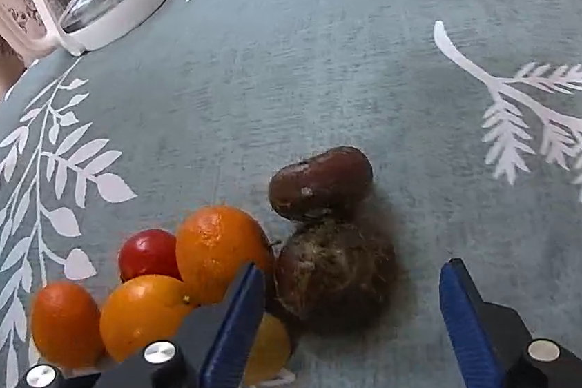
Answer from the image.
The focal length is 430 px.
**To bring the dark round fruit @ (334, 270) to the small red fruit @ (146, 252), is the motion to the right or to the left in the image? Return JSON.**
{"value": "left"}

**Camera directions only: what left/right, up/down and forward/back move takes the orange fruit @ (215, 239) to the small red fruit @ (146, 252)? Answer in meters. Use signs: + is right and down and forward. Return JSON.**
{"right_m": -0.038, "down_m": 0.011, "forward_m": 0.019}

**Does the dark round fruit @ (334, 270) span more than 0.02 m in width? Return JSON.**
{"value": true}

